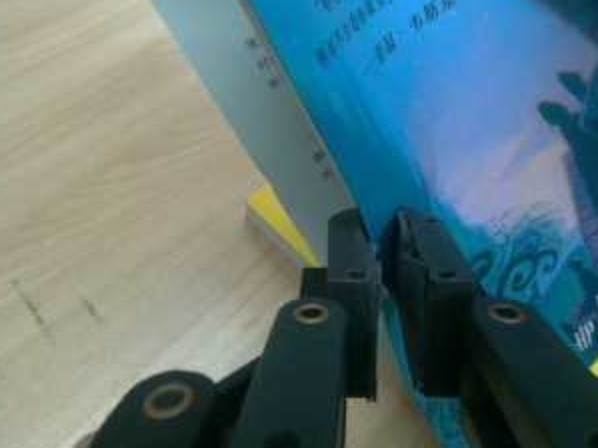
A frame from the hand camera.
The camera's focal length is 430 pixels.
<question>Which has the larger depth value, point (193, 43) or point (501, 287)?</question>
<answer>Point (501, 287)</answer>
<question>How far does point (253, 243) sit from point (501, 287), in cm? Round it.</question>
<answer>Approximately 14cm</answer>
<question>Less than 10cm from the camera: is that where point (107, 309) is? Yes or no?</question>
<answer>No</answer>
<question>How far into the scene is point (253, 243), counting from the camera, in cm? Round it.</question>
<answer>Approximately 25cm</answer>
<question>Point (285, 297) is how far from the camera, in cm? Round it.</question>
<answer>Approximately 23cm</answer>
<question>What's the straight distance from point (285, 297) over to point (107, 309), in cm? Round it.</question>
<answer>Approximately 9cm</answer>
